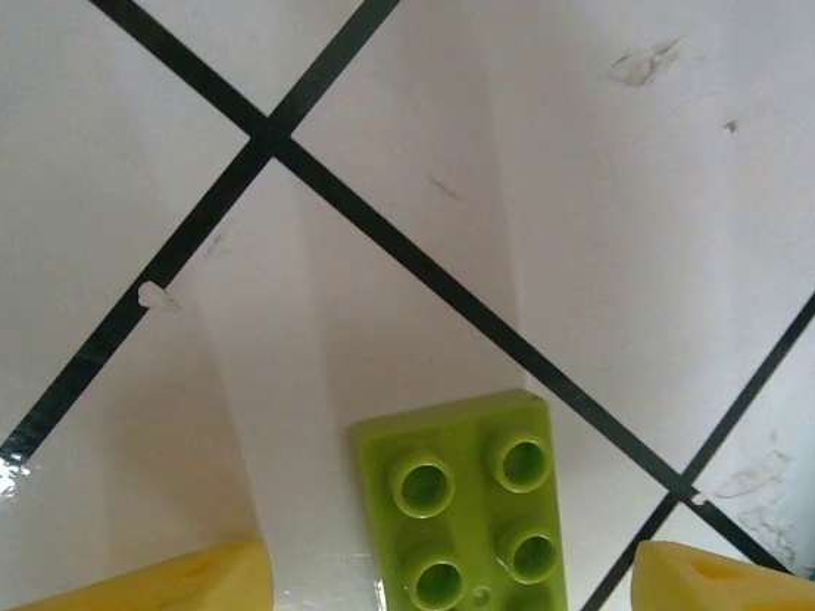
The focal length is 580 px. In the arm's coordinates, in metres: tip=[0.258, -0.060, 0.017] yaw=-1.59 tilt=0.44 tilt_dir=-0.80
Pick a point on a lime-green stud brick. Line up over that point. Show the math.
Lime-green stud brick: pixel (459, 474)
Where the gripper would land: (447, 564)
Error right in the image ≈ 0.003 m
Error up in the image ≈ 0.015 m
Image right, in the arm's axes = (cos(yaw), sin(yaw)) = (cos(-1.59), sin(-1.59)) = (-0.019, -1.000)
Image up, in the arm's axes = (-sin(yaw), cos(yaw)) = (1.000, -0.019)
Move = error right · image right + error up · image up = 0.003 · (-0.019, -1.000) + 0.015 · (1.000, -0.019) = (0.015, -0.003) m
Goal = tip + move = (0.258, -0.060) + (0.015, -0.003) = (0.273, -0.063) m
Distance to move = √(0.015² + (-0.003)²) = 0.015 m
Lined up already (within 0.02 m)? 0.015 < 0.02, so yes
